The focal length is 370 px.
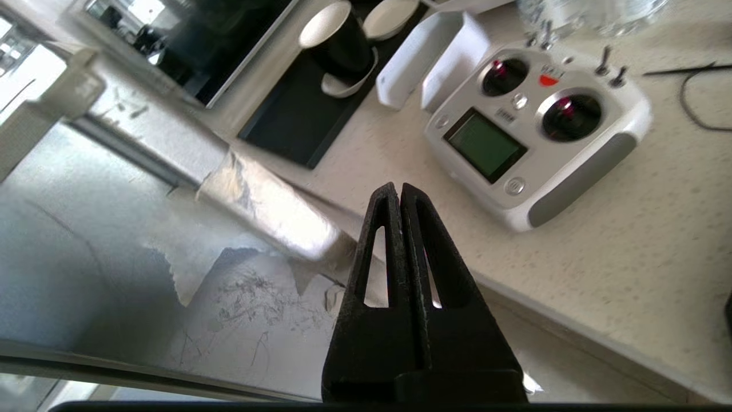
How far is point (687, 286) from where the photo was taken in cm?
28.1

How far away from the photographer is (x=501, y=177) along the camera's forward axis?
1.173ft

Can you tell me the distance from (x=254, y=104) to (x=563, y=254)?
67.5cm

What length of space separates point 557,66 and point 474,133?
0.334 feet

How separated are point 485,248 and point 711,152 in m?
0.208

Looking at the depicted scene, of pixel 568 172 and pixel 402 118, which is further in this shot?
pixel 402 118

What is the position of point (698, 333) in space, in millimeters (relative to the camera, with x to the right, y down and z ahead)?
(236, 91, 265)

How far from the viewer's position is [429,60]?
1.849ft

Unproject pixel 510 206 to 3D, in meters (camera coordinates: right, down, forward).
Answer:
(0.130, 0.000, 0.343)

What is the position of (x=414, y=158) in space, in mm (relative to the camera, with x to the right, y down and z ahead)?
(60, -64, 493)

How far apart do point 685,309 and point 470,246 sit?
176mm

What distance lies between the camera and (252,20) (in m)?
0.813

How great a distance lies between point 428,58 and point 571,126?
28.5 centimetres

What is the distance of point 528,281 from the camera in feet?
1.125

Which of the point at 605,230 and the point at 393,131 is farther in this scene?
the point at 393,131

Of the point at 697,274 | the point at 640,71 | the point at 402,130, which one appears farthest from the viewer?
the point at 402,130

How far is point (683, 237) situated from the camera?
298 millimetres

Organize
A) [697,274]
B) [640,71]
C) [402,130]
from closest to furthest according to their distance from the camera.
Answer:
[697,274], [640,71], [402,130]

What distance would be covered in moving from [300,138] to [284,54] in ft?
1.007

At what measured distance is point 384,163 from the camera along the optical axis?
1.695ft

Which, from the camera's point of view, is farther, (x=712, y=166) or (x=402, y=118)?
(x=402, y=118)

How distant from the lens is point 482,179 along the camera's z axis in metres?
0.371

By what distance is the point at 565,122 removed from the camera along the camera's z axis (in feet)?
1.122
